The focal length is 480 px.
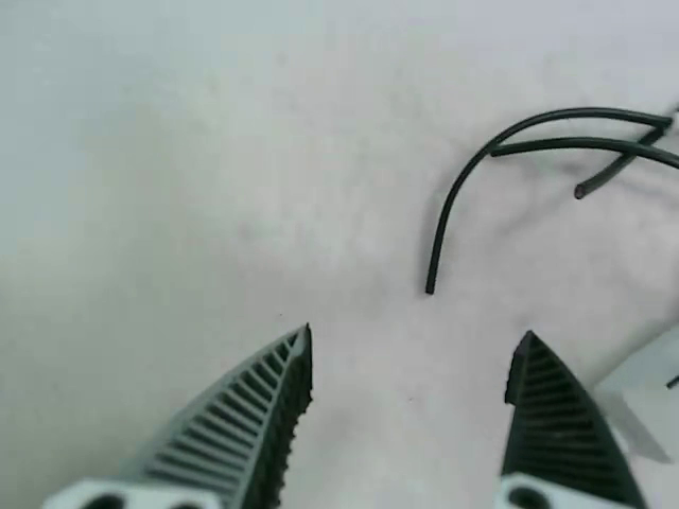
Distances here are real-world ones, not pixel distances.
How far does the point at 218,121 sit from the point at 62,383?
118mm

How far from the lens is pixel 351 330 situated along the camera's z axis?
17.5 cm

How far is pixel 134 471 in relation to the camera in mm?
79

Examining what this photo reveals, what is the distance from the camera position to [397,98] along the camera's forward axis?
0.633ft

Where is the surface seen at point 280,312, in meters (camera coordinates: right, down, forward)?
(-0.022, 0.022, 0.179)

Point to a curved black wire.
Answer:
(446, 212)

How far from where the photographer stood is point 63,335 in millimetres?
185

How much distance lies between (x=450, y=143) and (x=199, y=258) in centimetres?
10.7

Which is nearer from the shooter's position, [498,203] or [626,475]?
[626,475]

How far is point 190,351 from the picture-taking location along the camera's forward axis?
0.179 metres

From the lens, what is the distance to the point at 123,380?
0.588 feet

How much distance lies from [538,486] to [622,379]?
0.353ft

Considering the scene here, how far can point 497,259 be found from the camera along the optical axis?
0.175 meters

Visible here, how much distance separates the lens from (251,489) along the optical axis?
79mm

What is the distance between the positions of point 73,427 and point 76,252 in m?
0.067

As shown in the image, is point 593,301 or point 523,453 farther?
point 593,301

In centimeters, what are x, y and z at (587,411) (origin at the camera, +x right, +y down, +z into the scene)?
(4.7, 3.0, 9.3)

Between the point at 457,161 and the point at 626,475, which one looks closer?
the point at 626,475
